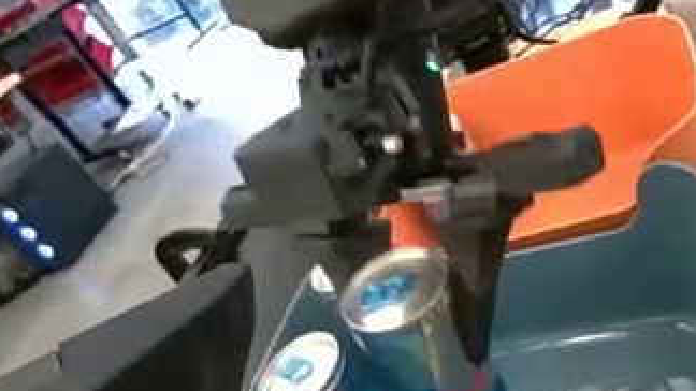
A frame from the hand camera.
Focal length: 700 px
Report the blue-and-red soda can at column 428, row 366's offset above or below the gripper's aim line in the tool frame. Go 13.0 centimeters down.
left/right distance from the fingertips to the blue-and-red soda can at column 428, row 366 Approximately 1.2 centimeters to the left.
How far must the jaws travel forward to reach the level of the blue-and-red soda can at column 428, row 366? Close to 17.0 centimeters.
